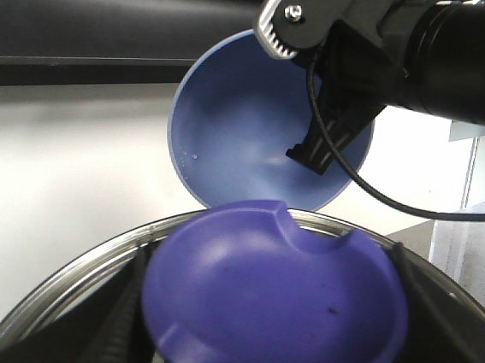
The light blue bowl at x=242, y=109, left or right of the fingertips, and how much? Left 2.1 cm.
What forward advance puts the fingertips level with the light blue bowl at x=242, y=109? ~21.6 cm.
